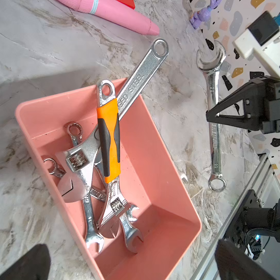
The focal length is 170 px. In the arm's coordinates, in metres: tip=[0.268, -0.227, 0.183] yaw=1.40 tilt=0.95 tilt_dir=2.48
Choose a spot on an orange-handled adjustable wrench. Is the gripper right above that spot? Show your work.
Orange-handled adjustable wrench: pixel (108, 142)
Spot straight below the gripper: (82, 235)
Offset right in the picture ~ 0.025 m
Offset up in the picture ~ 0.097 m
Picture right, in the arm's axes = (cos(yaw), sin(yaw)) = (cos(1.40), sin(1.40)) = (0.170, 0.985)
Picture up, in the arm's axes = (-sin(yaw), cos(yaw)) = (-0.985, 0.170)
Move = offset right * picture right + offset up * picture up = 0.025 * (0.170, 0.985) + 0.097 * (-0.985, 0.170) = (-0.091, 0.041) m
Goal = tip + move = (0.268, -0.227) + (-0.091, 0.041) = (0.177, -0.186) m
Length of the move = sqrt((-0.091)**2 + 0.041**2) = 0.100 m
Lined up (within 0.02 m)? 0.100 >= 0.02, so no
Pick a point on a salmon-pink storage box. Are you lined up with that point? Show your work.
Salmon-pink storage box: pixel (156, 232)
Spot straight below the gripper: (82, 235)
Offset right in the picture ~ 0.147 m
Offset up in the picture ~ -0.009 m
Picture right, in the arm's axes = (cos(yaw), sin(yaw)) = (cos(1.40), sin(1.40)) = (0.170, 0.985)
Picture up, in the arm's axes = (-sin(yaw), cos(yaw)) = (-0.985, 0.170)
Move = offset right * picture right + offset up * picture up = 0.147 * (0.170, 0.985) + (-0.009) * (-0.985, 0.170) = (0.034, 0.143) m
Goal = tip + move = (0.268, -0.227) + (0.034, 0.143) = (0.302, -0.084) m
Length of the move = sqrt(0.034**2 + 0.143**2) = 0.147 m
Lined up (within 0.02 m)? 0.147 >= 0.02, so no
